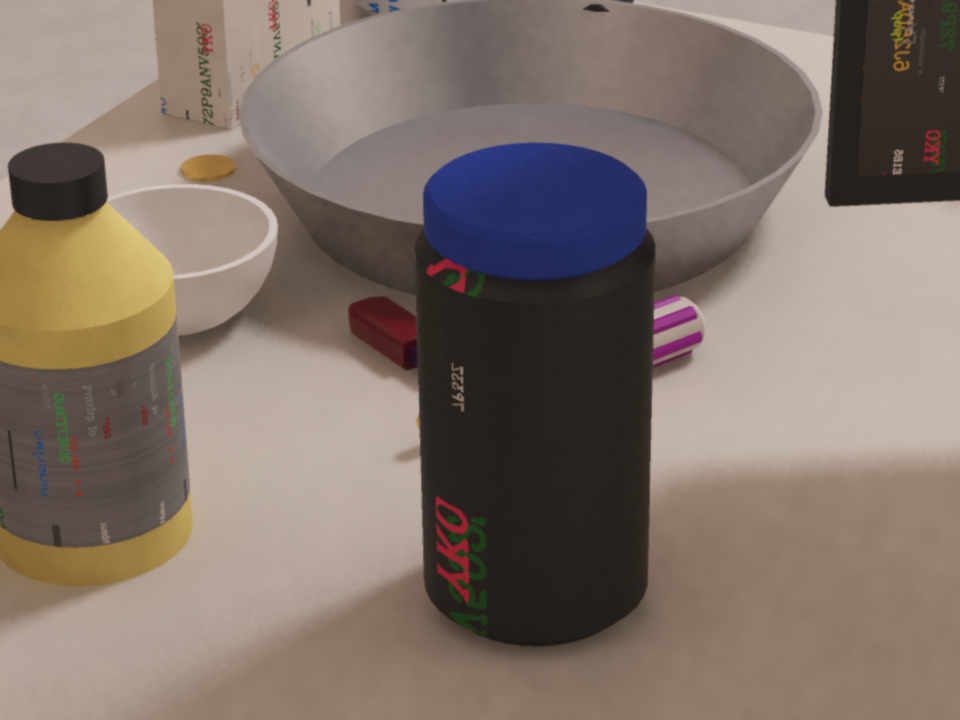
Prompt: Can u tell how long the jar at x=535, y=391 is
a: 9.1 in
b: 6.1 in
Response: b: 6.1 in

Prompt: Not the length, the width: how wide is the jar at x=535, y=391?
a: 4.4 in
b: 2.8 in
Response: b: 2.8 in

Prompt: Of the jar at x=535, y=391 and the coin, which is a longer way from the camera?
a: the coin
b: the jar
Response: a: the coin

Prompt: distance the coin at x=208, y=167 and the pan at x=529, y=86
a: 3.5 in
b: 6.1 in
Response: b: 6.1 in

Prompt: which one is more distant the plug or the pan
a: the plug
b: the pan
Response: b: the pan

